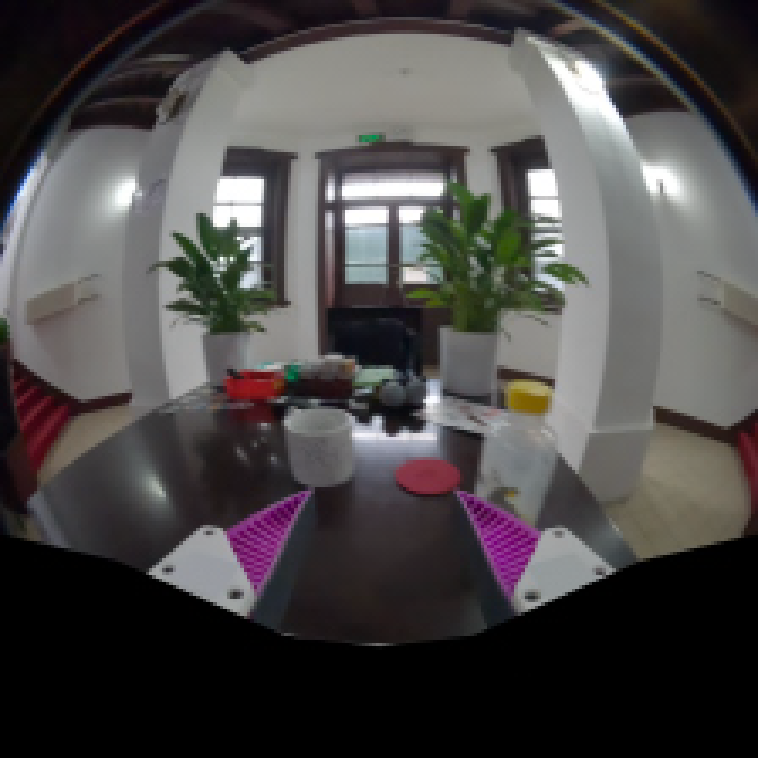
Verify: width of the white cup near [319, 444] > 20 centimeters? no
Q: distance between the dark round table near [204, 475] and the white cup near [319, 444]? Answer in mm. 196 millimeters
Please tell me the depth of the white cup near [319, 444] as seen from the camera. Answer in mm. 344 millimeters
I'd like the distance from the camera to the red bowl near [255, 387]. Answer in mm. 662 millimeters
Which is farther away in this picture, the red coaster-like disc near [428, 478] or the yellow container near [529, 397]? the red coaster-like disc
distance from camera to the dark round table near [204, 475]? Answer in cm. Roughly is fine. 36 centimeters
